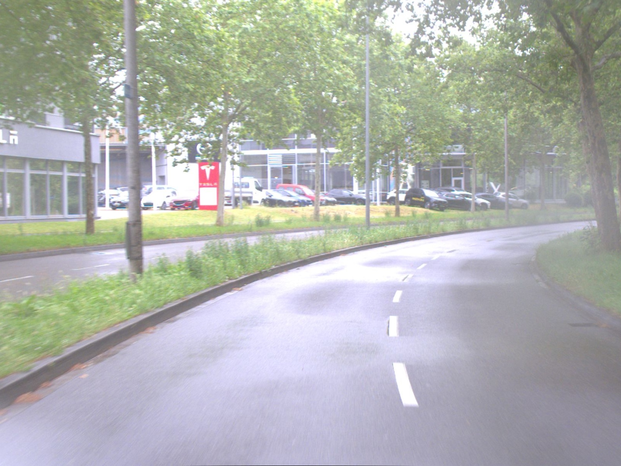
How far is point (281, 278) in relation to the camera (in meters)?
26.9

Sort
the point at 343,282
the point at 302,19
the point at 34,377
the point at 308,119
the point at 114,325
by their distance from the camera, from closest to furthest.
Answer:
1. the point at 34,377
2. the point at 114,325
3. the point at 343,282
4. the point at 302,19
5. the point at 308,119

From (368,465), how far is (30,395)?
3.47 meters

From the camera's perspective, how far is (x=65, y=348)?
39.7 feet

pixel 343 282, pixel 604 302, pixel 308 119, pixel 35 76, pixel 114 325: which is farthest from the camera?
pixel 308 119

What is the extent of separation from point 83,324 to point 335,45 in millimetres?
52840

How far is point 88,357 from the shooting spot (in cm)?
1276

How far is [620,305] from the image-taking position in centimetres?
1929

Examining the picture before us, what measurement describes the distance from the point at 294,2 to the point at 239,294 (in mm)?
39929

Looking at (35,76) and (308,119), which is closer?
(35,76)

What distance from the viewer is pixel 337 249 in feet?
131

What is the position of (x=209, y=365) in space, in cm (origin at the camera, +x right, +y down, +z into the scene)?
(-95, 123, 1244)

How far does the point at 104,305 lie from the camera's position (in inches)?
597

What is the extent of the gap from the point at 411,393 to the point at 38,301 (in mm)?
6087

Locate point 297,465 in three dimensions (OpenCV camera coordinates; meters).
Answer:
(-0.08, 1.35, 7.76)

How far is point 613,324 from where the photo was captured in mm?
18343

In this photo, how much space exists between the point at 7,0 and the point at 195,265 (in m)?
17.4

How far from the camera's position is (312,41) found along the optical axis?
6351 cm

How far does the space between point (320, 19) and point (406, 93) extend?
20124 millimetres

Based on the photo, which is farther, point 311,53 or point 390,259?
point 311,53

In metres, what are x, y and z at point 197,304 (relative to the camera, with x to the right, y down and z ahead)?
(-1.69, 1.06, 19.87)

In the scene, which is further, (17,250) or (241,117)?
(241,117)

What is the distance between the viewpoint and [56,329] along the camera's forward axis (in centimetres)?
1271
